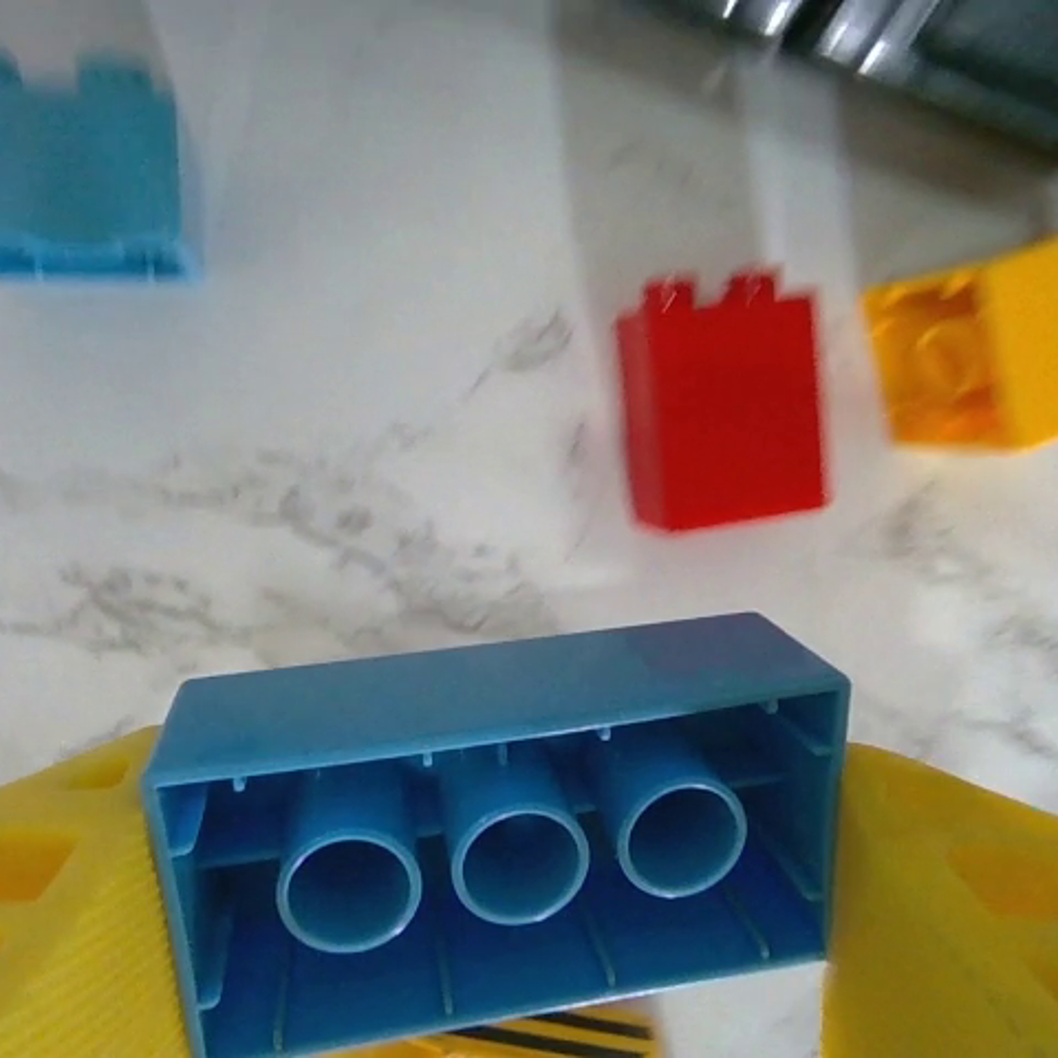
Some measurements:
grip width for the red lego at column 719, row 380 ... 1.3 inches
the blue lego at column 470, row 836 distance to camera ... 3.2 inches
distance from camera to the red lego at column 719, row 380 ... 5.7 inches
